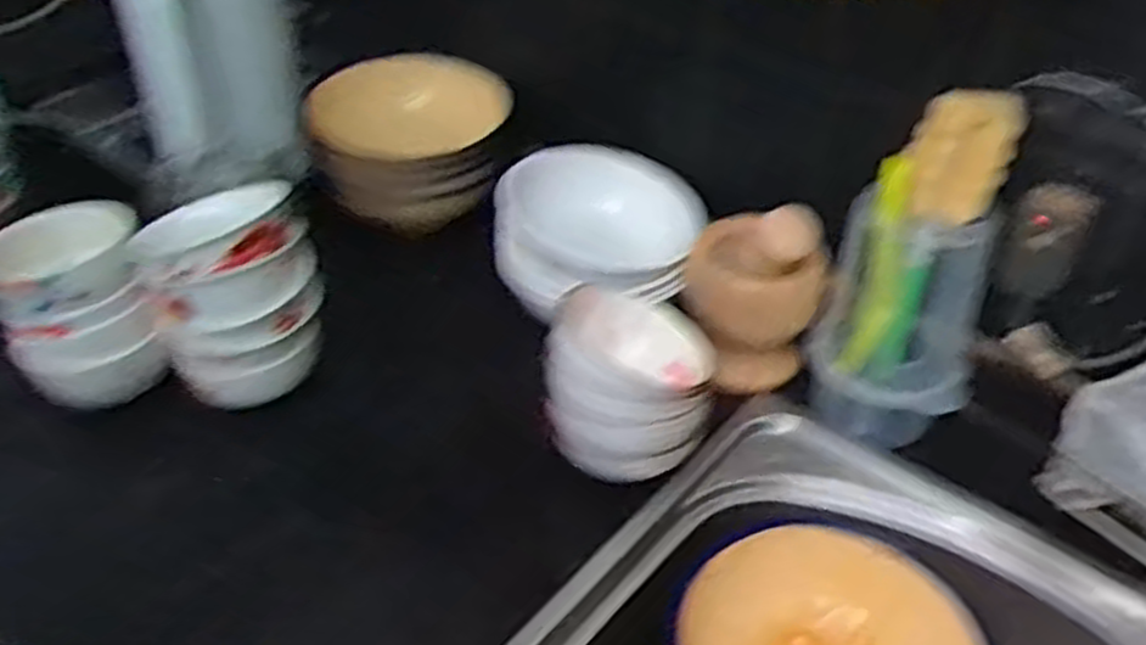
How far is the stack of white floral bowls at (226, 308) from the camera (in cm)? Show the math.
Edge pixels: (201, 198), (276, 399)
Physical size ≈ 16.0 cm
Apparent size = sqrt((276 - 201)^2 + (399 - 198)^2) = 215 px
Focal length ≈ 960 px
Depth = focal length * physical size / apparent size = 960 * 16.0 / 215 = 71.4 cm
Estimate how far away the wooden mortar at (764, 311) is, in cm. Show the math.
Edge pixels: (753, 211), (753, 394)
Physical size ≈ 14.2 cm
Apparent size = 394 - 211 = 183 px
Depth = focal length * physical size / apparent size = 960 * 14.2 / 183 = 74.5 cm
